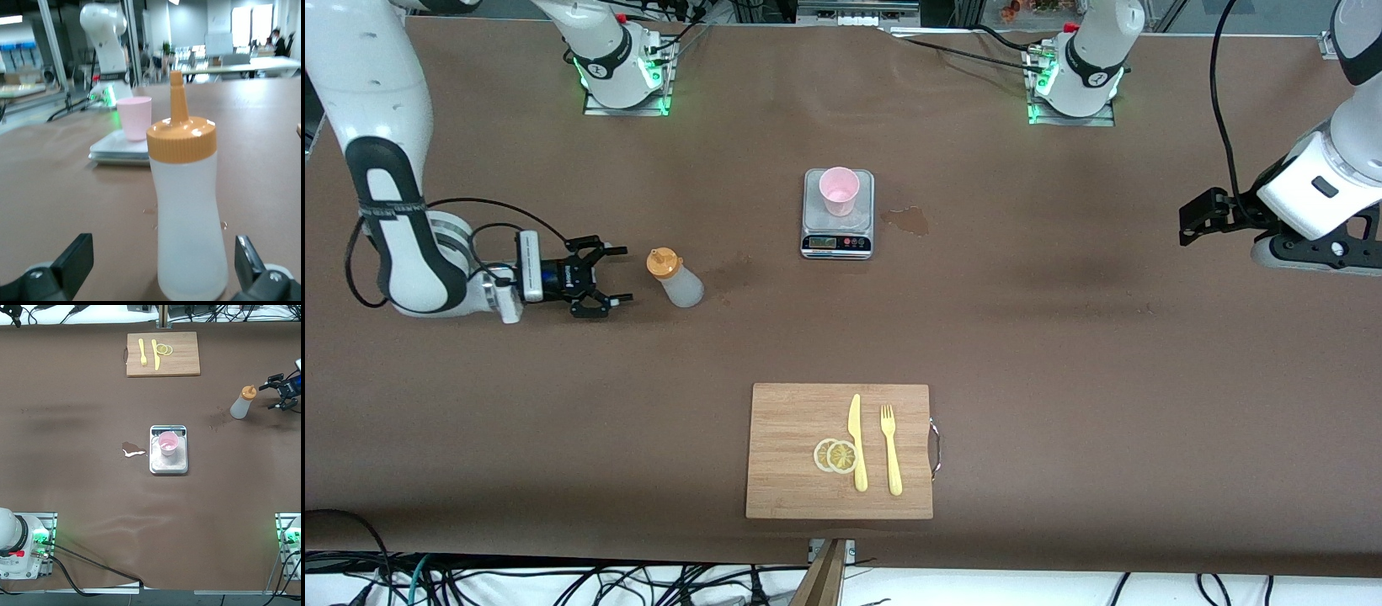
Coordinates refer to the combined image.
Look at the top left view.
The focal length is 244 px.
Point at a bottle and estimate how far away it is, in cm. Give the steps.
Location: (185, 212)
Opposite edges: (155, 188), (215, 184)
Span in pixels = √((215 - 155)² + (188 - 184)²) = 60 px
Physical span ≈ 4.6 cm
Depth = focal length · physical span / span in pixels = 244 · 4.6 / 60 = 18.7 cm
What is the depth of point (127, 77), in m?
1.070
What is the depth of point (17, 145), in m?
0.678
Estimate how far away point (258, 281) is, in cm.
10.1
